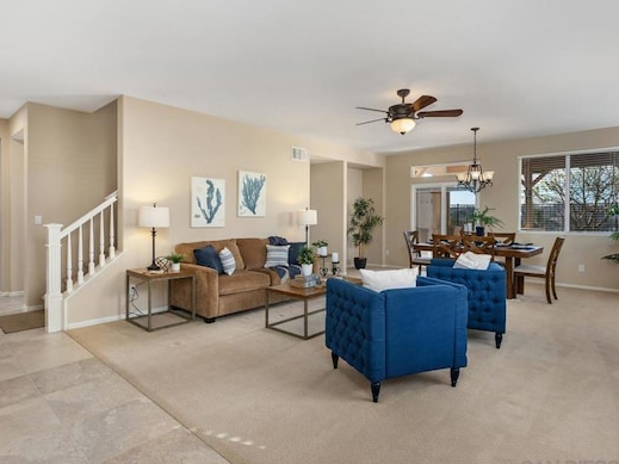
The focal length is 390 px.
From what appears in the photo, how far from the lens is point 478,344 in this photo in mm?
3934

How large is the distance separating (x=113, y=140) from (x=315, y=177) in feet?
14.7

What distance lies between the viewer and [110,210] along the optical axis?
16.5 ft

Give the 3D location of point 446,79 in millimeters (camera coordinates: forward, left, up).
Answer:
(4211, -1458, 1631)

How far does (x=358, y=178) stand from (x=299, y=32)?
663cm

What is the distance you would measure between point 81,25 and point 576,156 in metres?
7.64

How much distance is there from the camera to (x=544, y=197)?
7.38 meters

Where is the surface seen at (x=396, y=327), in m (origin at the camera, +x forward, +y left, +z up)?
(2.71, -0.59, -0.65)

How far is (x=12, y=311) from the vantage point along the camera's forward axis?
4905mm

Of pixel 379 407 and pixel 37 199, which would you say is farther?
pixel 37 199

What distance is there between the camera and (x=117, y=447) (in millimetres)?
2102

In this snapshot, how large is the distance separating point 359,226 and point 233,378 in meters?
6.60

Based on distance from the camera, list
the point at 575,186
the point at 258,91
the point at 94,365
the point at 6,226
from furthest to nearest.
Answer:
the point at 575,186
the point at 6,226
the point at 258,91
the point at 94,365

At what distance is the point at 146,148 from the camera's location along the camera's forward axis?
4.86 m

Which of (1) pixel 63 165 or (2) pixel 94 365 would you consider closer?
(2) pixel 94 365

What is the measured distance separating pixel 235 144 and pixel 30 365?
3899 mm

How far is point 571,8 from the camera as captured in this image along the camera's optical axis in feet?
9.32

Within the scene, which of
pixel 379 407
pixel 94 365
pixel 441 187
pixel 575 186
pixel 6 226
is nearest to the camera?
pixel 379 407

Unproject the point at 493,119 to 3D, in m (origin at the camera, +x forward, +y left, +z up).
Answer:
(5.99, -2.76, 1.69)

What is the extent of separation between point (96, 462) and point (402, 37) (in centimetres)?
357

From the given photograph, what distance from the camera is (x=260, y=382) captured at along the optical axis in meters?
2.97

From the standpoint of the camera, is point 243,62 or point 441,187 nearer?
point 243,62

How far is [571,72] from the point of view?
4062mm
